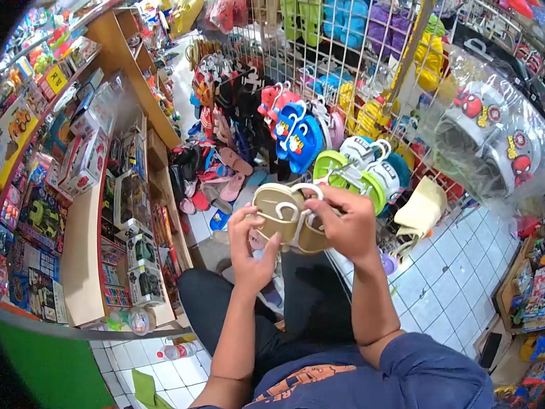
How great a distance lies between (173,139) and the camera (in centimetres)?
145.0

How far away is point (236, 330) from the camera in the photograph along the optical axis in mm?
345

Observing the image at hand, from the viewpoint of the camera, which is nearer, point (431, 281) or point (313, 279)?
point (313, 279)

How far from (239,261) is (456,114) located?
0.400 m

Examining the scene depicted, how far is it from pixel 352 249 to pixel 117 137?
120.8 centimetres

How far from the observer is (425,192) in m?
0.376

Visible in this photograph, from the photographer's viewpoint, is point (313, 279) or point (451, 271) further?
point (451, 271)

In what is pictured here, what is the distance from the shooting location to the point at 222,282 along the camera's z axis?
15.64 inches

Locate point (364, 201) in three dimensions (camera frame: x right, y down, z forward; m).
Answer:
(0.117, -0.003, 0.249)

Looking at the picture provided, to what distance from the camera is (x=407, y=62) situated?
270 mm

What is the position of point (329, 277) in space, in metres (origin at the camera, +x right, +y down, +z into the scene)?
(0.152, 0.199, 0.526)

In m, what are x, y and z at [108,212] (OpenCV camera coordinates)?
(-0.666, 0.035, 0.652)

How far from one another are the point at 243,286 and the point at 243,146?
3.047 ft

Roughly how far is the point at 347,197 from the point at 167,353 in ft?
3.748

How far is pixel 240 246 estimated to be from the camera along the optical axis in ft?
1.094

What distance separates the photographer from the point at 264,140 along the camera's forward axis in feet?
3.681

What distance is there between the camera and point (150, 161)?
1279mm

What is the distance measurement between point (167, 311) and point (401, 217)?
725mm

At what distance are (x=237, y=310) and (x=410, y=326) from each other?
109.8cm

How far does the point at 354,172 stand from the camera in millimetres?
428
